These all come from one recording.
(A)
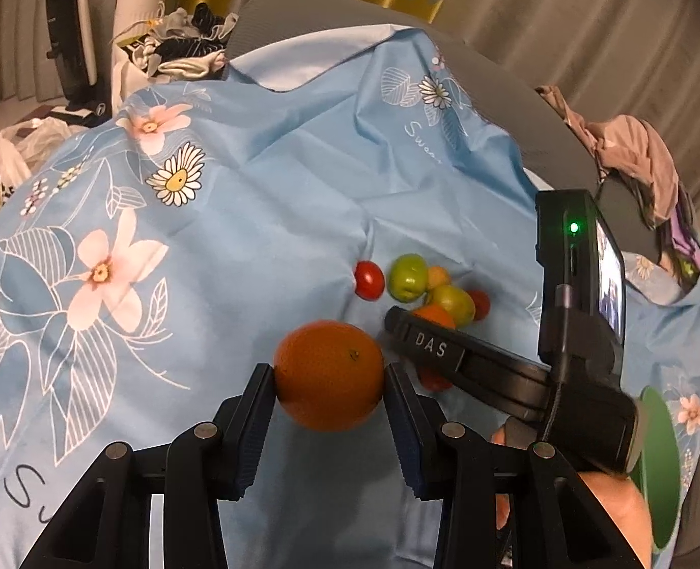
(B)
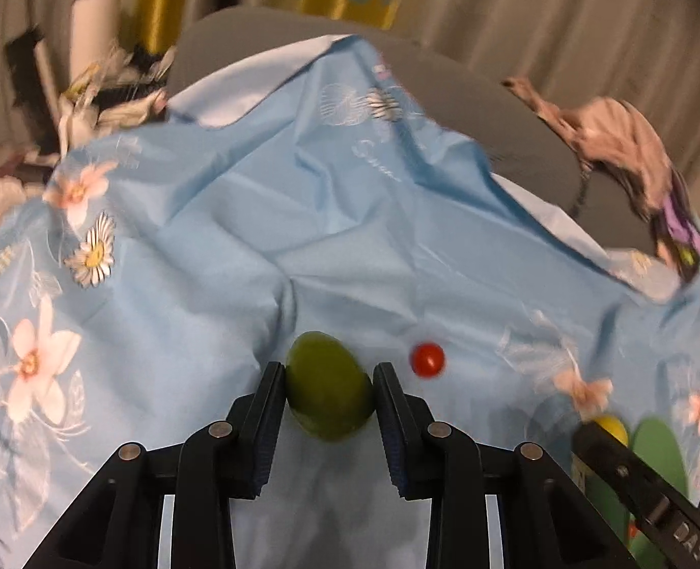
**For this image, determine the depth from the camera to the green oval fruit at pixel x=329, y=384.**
0.103 m

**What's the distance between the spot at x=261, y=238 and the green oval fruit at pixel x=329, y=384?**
0.197 m

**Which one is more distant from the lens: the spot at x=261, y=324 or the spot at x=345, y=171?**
The spot at x=345, y=171

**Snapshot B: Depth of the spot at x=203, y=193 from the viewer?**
0.282 m

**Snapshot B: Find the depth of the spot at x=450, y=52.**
0.662 m

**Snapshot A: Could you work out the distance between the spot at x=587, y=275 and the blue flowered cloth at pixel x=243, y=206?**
0.221 m

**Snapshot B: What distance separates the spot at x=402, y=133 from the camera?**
0.395 m

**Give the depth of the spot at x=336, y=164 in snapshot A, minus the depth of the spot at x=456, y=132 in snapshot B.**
-0.051 m

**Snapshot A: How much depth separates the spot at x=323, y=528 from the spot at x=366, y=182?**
0.195 m

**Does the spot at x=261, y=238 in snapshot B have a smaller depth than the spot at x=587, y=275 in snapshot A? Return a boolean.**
False

